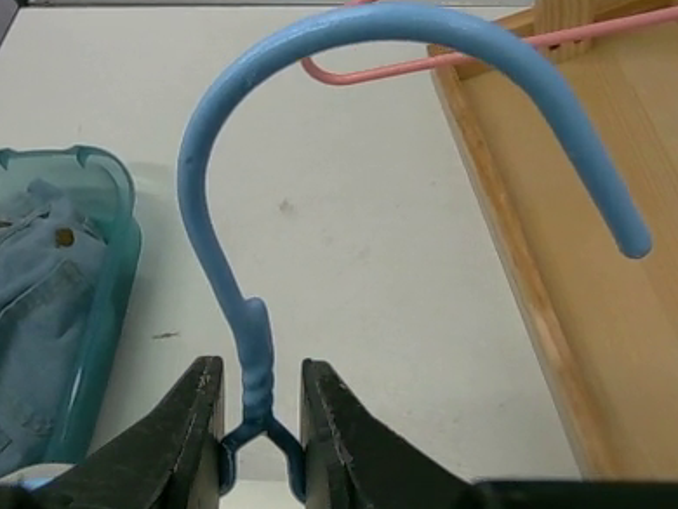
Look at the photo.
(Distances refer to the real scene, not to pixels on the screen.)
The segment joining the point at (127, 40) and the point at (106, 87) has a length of 2.9 in.
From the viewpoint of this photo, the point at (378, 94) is 28.0 in away.
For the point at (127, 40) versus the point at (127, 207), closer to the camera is the point at (127, 207).
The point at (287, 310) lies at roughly 24.5 in from the camera.
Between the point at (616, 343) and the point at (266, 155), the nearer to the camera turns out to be the point at (616, 343).
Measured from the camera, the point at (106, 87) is 31.9 in away.
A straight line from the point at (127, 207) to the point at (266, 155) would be 6.3 in long.
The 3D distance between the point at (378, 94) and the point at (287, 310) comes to 9.7 in.
